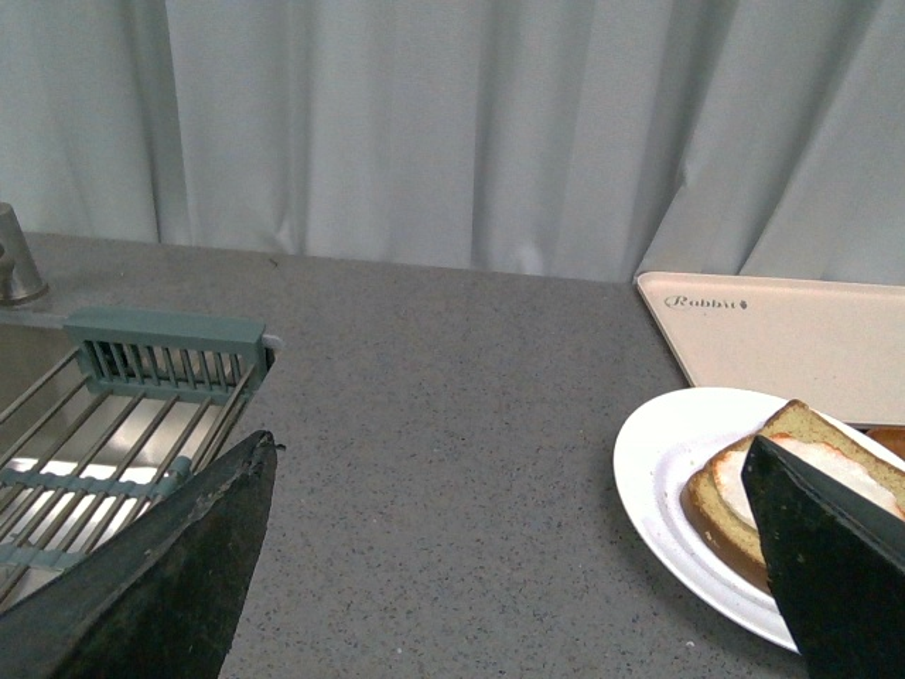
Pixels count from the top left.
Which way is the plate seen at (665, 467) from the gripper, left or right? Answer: right
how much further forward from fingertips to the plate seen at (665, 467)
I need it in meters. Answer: 0.236
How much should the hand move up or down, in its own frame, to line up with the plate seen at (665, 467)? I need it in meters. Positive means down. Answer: 0.217
